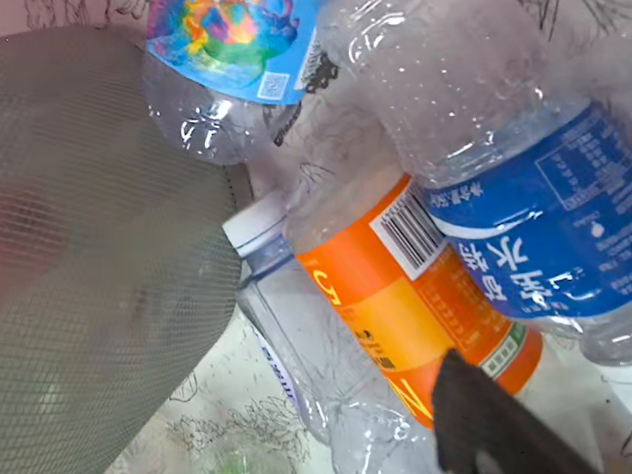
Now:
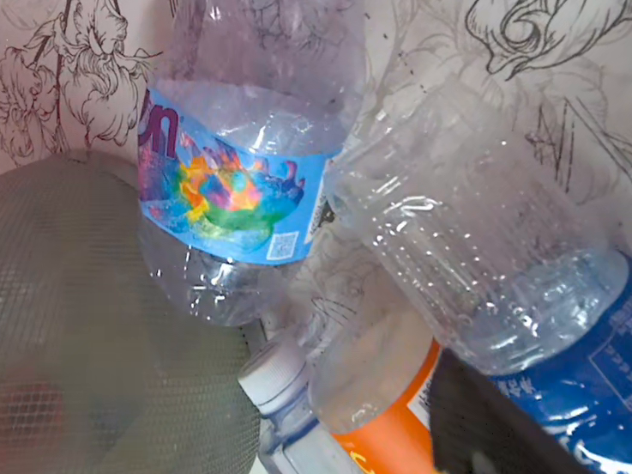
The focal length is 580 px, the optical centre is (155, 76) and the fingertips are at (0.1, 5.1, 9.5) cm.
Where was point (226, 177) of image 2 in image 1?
[226, 10]
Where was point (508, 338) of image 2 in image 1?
[464, 146]
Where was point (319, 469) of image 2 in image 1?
[286, 300]
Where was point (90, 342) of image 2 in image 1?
[89, 172]
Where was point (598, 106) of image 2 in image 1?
out of view
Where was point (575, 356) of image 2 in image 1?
[523, 161]
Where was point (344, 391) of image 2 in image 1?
[313, 216]
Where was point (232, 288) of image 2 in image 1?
[224, 123]
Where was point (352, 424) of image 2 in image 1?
[316, 242]
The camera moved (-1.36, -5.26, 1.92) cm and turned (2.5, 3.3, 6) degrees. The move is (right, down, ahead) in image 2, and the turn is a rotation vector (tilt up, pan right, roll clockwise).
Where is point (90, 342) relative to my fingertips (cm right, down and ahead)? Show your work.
Same point in image 1: (89, 172)
Lens distortion: small, but non-square pixels can throw off triangulation
Estimated depth ≈ 24.1 cm
Right of the camera ≈ -2.7 cm
Down from the camera ≈ 10.3 cm
Offset = (right, down, depth) − fingertips = (-2.7, 10.3, 24.1) − (0.1, 5.1, 9.5) = (-2.8, 5.2, 14.6) cm
Between the fingers? no
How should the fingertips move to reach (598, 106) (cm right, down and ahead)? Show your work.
Same point in image 1: out of view, so can't triangulate
Estimated depth ≈ 19.6 cm
Right of the camera = (x − centre x) × depth / focal length = (598 − 155) × 19.6 / 580 = 15.0 cm
Down from the camera = (y − centre y) × depth / focal length = (106 − 76) × 19.6 / 580 = 1.0 cm
Offset = (right, down, depth) − fingertips = (15.0, 1.0, 19.6) − (0.1, 5.1, 9.5) = (14.9, -4.1, 10.1) cm
Between the fingers? no
